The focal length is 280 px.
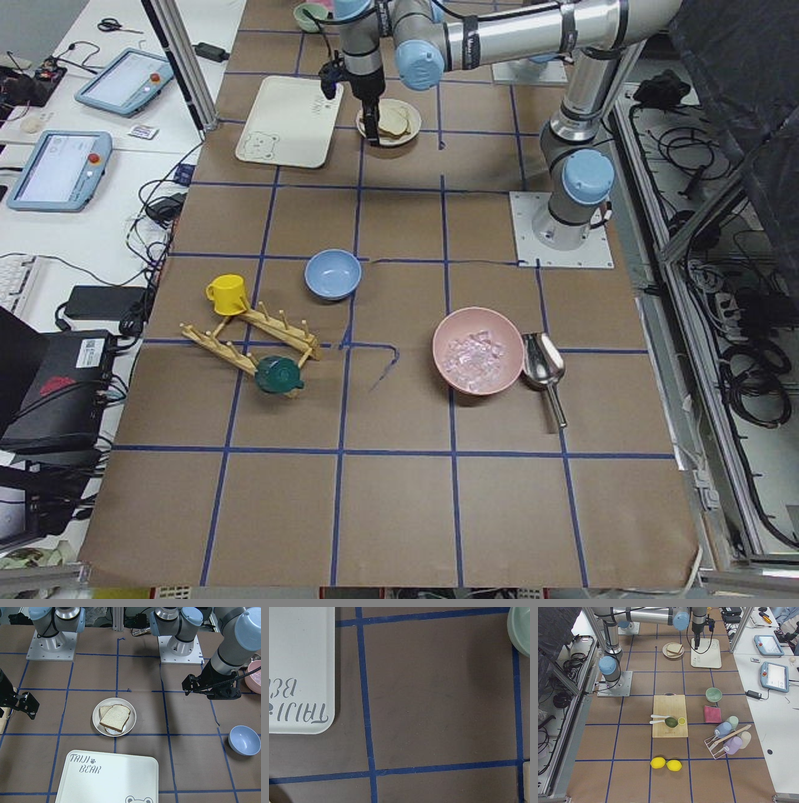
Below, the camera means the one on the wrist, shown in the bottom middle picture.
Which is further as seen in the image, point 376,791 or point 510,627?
point 376,791

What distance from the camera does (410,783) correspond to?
453mm

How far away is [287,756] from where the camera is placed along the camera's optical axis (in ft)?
1.44

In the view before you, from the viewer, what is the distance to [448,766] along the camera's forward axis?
1.494 feet

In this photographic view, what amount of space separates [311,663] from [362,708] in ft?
0.35

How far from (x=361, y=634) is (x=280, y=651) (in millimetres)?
129

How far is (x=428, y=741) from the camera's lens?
0.45 meters

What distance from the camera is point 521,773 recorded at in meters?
0.46

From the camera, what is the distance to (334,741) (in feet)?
1.45

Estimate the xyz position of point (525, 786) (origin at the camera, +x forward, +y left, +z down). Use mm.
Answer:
(457, -198, 130)

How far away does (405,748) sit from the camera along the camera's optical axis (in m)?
0.45

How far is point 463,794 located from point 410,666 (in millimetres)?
222

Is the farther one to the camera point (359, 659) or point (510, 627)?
point (359, 659)

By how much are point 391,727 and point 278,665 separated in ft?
0.66

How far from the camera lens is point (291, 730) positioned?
433 millimetres

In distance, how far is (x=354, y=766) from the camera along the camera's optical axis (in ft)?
1.46

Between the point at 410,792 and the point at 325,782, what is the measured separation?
139 millimetres

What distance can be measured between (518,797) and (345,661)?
13.83 inches

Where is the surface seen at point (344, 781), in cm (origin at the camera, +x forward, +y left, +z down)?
(44.6, 8.8, 12.3)

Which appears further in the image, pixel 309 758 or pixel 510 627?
pixel 309 758

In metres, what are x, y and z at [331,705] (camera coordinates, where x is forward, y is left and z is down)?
(0.434, 0.106, 0.001)
